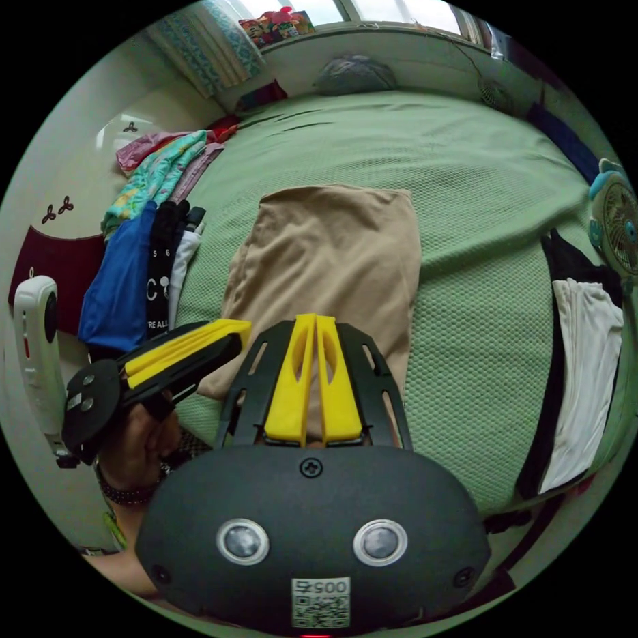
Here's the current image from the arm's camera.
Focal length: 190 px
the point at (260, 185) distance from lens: 0.452 meters.
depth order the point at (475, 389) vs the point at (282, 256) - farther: The point at (282, 256).
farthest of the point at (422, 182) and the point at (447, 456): The point at (422, 182).
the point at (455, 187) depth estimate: 0.293 meters.
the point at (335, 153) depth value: 0.417 meters.
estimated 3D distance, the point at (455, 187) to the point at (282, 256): 0.403 meters.
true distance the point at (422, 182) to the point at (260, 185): 0.421 meters.
